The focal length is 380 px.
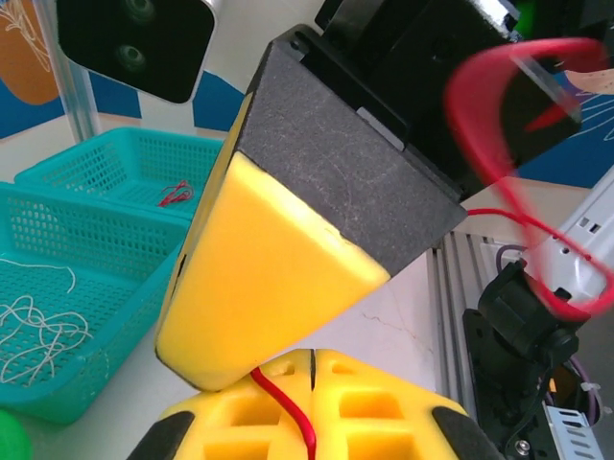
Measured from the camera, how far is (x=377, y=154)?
76 millimetres

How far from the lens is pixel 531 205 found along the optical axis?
64.3 centimetres

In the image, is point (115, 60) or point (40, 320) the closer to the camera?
point (115, 60)

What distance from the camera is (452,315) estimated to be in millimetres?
527

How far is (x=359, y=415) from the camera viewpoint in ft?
0.241

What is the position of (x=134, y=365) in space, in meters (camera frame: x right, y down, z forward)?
(-0.194, 0.153, 0.420)

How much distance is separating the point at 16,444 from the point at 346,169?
0.318m

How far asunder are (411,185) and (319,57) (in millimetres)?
37

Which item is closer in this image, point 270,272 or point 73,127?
point 270,272

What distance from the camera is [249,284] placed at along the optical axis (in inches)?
2.54

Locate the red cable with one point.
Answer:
[291,406]

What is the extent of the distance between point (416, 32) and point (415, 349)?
0.445 m

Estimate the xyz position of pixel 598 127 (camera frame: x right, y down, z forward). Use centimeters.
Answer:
(42.8, -15.0, 55.0)

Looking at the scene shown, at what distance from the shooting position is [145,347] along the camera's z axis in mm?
441

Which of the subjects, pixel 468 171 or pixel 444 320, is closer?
pixel 468 171

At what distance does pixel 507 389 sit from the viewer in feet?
1.338

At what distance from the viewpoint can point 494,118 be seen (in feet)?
0.286

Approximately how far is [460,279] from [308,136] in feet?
1.905
